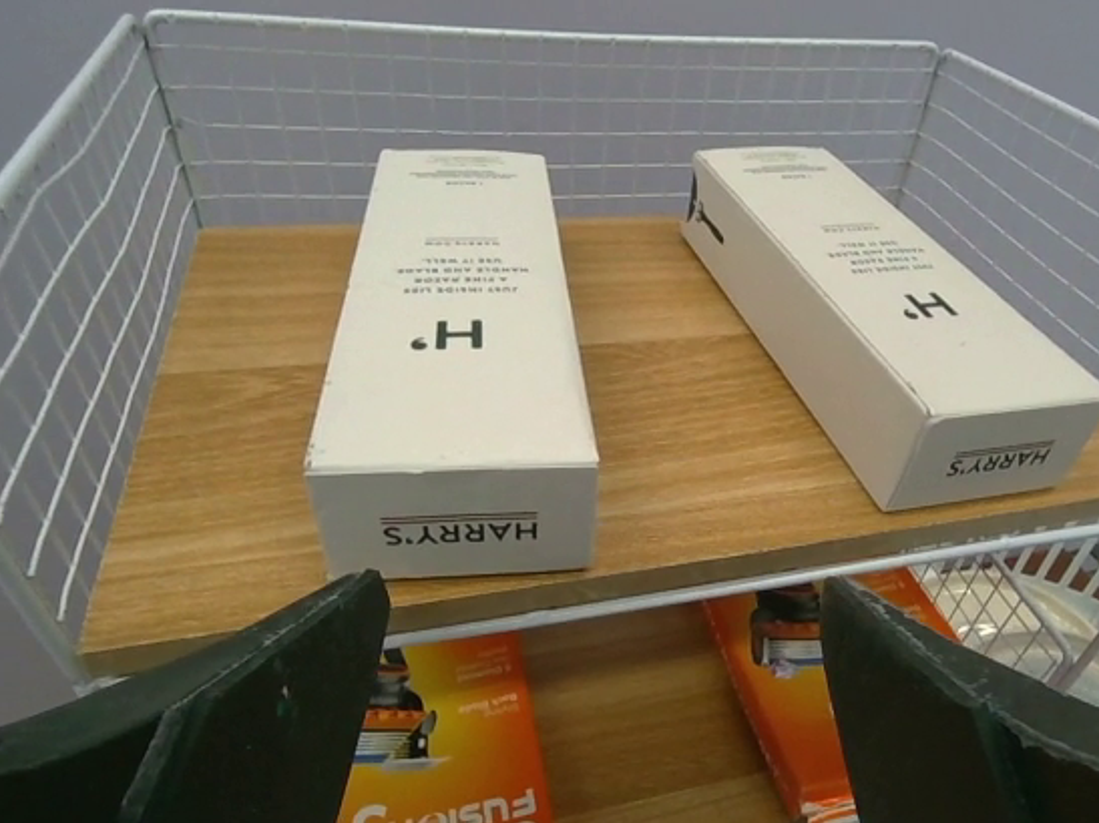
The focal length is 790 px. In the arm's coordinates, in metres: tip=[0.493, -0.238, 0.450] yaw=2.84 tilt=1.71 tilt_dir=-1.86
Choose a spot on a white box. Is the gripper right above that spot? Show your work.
White box: pixel (945, 400)
Spot straight below the gripper: (595, 654)
Gap right in the picture ≈ 0.079 m
Gap up in the picture ≈ 0.053 m
Picture right, in the arm's axes = (cos(yaw), sin(yaw)) = (cos(2.84), sin(2.84)) = (-0.955, 0.297)
Picture up, in the arm's axes = (-sin(yaw), cos(yaw)) = (-0.297, -0.955)
Move = gap right * picture right + gap up * picture up = 0.079 * (-0.955, 0.297) + 0.053 * (-0.297, -0.955) = (-0.091, -0.027) m
Target = tip + move = (0.493, -0.238) + (-0.091, -0.027) = (0.402, -0.265) m
Distance to move = sqrt((-0.091)^2 + (-0.027)^2) = 0.095 m
Lined up (within 0.02 m)? 0.095 >= 0.02, so no
